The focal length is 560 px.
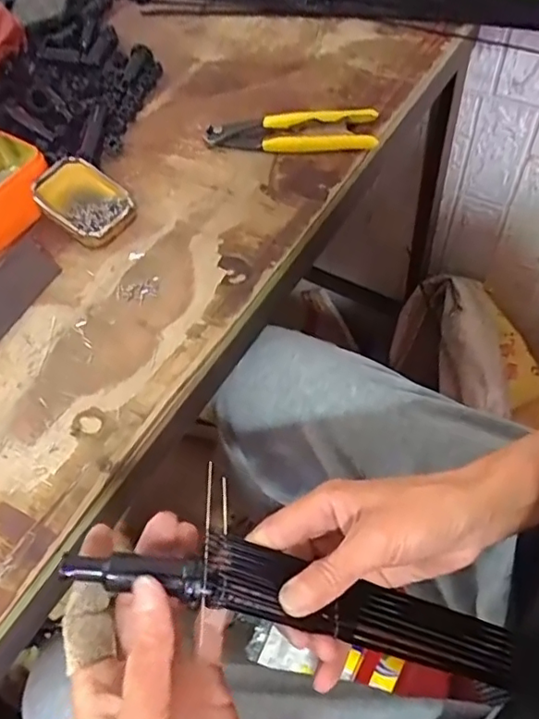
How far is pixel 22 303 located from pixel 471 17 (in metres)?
0.547

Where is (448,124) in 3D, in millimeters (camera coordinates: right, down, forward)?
(226, -296, 712)

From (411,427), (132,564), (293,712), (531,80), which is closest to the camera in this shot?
(132,564)

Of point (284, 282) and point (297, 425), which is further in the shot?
point (284, 282)

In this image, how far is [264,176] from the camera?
1.688 ft

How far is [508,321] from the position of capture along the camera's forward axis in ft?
3.050

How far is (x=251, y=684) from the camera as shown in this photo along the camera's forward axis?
0.387m

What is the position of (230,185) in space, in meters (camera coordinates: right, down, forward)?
(-0.035, -0.159, 0.515)

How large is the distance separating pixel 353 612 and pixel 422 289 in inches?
27.48

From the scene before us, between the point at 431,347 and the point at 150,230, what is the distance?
668 mm

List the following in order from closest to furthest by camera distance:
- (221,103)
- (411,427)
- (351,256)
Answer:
(411,427) → (221,103) → (351,256)

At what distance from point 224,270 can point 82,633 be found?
0.289 meters

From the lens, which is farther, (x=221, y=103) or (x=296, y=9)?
(x=296, y=9)

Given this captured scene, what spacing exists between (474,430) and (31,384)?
0.361 m

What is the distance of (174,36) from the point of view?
2.064 feet

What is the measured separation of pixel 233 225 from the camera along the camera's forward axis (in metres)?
0.494

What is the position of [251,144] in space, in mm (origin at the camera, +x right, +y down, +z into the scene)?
(-16, -201, 529)

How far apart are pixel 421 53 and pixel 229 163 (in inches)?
8.79

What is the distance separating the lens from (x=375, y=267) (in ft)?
3.363

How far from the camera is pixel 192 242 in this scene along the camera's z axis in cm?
49.0

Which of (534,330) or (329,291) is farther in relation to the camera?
(329,291)

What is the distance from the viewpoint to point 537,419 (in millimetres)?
903

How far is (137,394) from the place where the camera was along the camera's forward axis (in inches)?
16.40
